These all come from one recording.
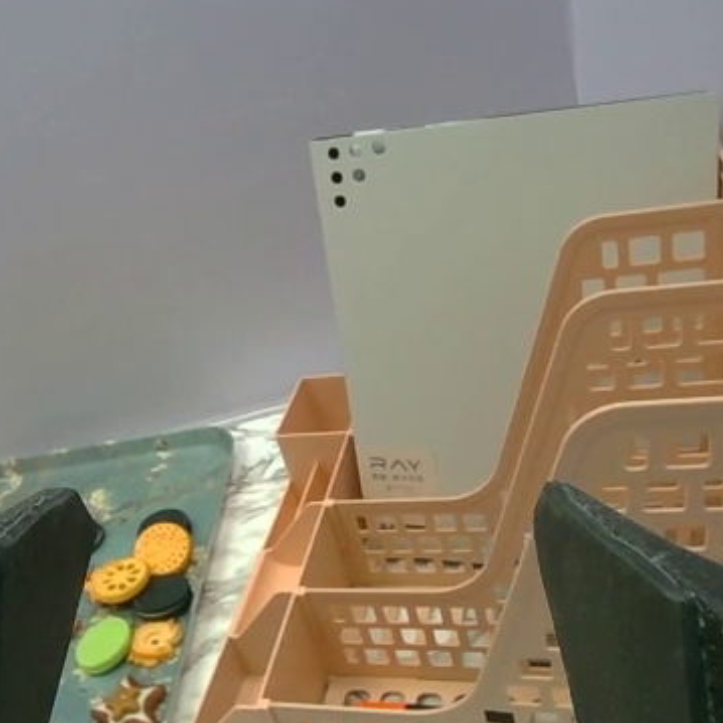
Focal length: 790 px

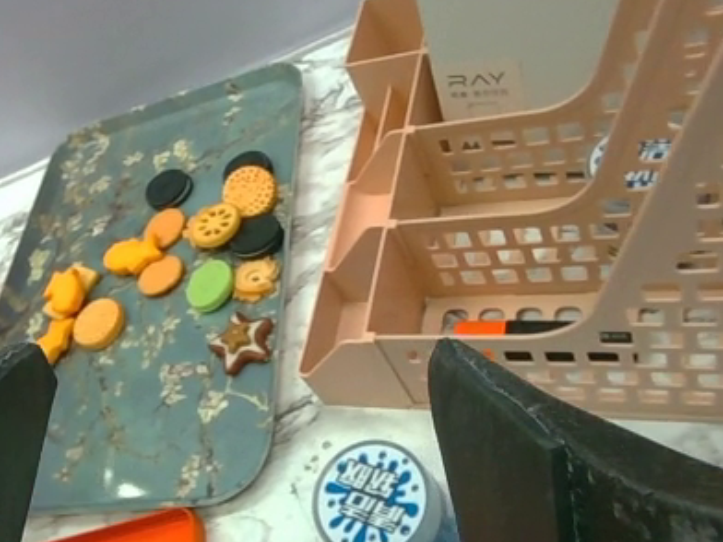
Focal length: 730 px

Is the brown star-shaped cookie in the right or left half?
left

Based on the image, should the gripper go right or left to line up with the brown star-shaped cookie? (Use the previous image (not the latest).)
left

